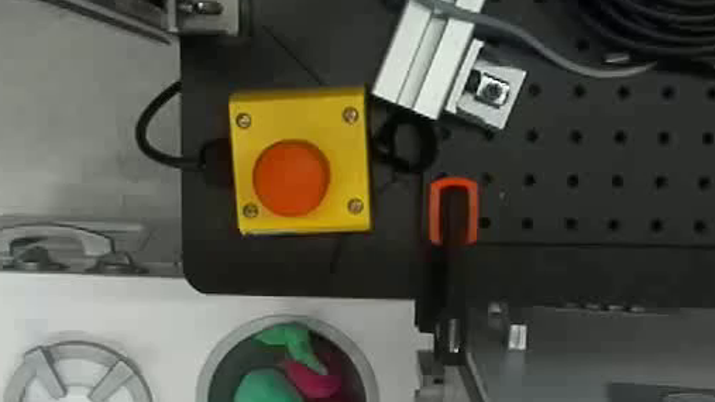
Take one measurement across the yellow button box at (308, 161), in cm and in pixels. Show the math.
Physical span ≈ 7.3 cm
Endpoints: (233, 165), (368, 158)
Apparent span = sqrt((368 - 233)^2 + (165 - 158)^2) = 135 px
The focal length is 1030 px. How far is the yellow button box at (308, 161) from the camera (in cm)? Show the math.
Distance from the camera = focal length * physical span / apparent span = 1030 * 7.3 / 135 = 55.7 cm
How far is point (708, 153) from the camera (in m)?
0.606
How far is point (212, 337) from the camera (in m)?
0.927
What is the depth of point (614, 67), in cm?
58.8
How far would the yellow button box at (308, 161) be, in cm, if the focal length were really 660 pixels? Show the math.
Distance from the camera = focal length * physical span / apparent span = 660 * 7.3 / 135 = 35.7 cm
